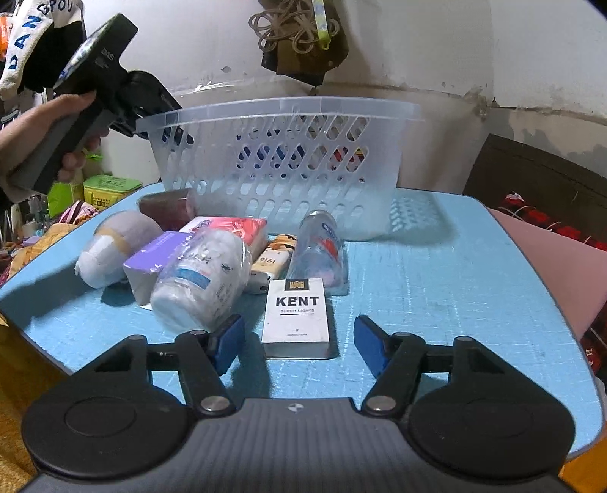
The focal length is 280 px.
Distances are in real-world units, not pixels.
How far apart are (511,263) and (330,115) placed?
21.5 cm

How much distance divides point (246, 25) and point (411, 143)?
2.753 ft

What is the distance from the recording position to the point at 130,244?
190mm

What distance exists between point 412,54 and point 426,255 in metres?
1.105

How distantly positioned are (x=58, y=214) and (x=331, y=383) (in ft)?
4.191

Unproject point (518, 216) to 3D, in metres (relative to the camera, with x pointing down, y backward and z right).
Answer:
(-0.122, -0.710, 0.704)

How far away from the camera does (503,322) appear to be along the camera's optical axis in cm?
15.6

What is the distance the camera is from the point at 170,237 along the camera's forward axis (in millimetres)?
198

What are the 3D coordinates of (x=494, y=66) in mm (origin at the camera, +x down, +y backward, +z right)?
(-872, -859, 904)

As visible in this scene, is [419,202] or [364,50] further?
[364,50]

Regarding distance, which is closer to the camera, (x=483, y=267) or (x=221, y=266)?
(x=221, y=266)

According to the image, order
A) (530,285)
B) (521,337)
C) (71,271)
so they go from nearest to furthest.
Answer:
(521,337) → (530,285) → (71,271)

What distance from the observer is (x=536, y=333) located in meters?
0.141

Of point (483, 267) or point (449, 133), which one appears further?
point (449, 133)

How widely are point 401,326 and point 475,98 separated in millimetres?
1312

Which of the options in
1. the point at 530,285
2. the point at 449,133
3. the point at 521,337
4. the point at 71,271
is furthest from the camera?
the point at 449,133

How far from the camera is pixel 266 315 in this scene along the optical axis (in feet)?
0.523

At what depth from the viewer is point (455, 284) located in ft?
0.648

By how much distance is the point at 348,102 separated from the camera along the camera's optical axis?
18.3 cm

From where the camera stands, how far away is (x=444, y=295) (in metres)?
0.188

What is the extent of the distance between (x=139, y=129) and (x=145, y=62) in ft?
3.412

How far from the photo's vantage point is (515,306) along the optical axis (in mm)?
167

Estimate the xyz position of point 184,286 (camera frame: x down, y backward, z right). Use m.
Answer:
(0.017, -0.139, -0.060)
